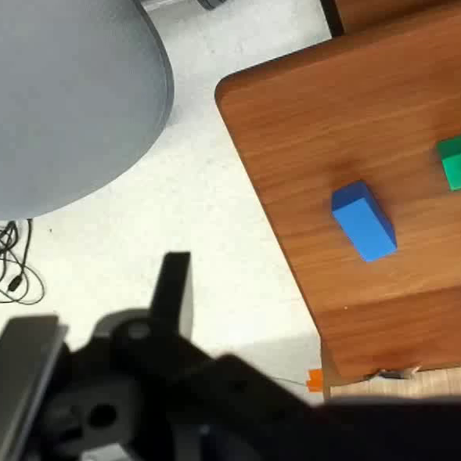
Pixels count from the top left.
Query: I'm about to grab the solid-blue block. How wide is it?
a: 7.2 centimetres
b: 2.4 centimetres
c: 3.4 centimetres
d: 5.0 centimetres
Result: c
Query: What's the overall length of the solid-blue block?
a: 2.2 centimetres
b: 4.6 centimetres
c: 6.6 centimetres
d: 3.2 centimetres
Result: c
